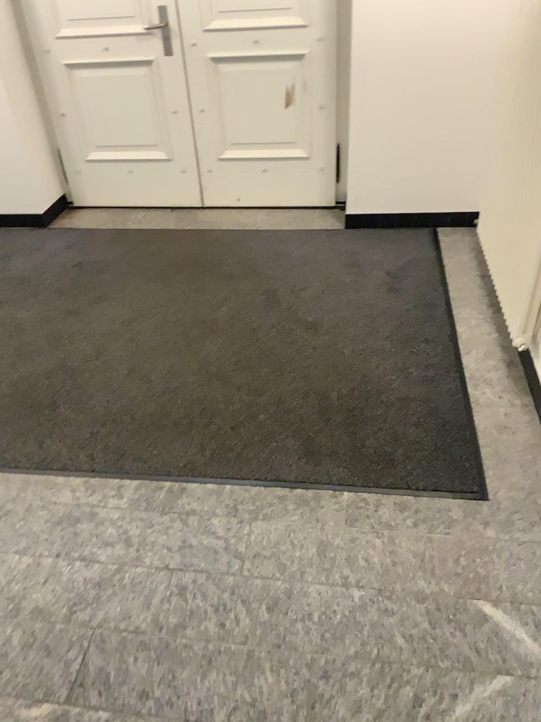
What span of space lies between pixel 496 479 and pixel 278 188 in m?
2.40

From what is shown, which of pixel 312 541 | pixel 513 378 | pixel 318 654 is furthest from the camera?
pixel 513 378

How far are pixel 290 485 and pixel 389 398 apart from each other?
58 centimetres

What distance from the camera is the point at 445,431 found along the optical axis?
2168 mm

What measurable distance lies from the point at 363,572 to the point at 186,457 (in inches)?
29.7

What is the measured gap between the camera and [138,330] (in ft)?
9.27

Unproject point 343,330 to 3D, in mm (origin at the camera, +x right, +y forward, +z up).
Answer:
(340, 2730, 106)

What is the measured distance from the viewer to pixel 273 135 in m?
3.57

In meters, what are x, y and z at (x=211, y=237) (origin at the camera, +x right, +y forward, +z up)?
(-0.35, 3.60, 0.70)

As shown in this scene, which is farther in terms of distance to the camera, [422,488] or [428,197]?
[428,197]

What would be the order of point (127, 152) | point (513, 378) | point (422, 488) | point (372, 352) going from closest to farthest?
1. point (422, 488)
2. point (513, 378)
3. point (372, 352)
4. point (127, 152)

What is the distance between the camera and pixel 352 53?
300 cm

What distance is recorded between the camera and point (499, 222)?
2578 millimetres

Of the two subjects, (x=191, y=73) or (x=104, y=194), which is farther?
(x=104, y=194)

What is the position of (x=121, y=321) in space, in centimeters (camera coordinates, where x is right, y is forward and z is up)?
(-71, 289, 15)

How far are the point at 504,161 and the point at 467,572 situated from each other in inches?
66.3

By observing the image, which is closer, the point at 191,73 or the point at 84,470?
the point at 84,470

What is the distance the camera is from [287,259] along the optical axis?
3.30 m

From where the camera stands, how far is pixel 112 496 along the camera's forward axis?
79.5 inches

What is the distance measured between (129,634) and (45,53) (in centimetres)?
323

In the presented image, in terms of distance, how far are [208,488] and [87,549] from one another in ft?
1.40

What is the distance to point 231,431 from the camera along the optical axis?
7.37ft

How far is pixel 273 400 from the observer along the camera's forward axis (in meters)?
2.37
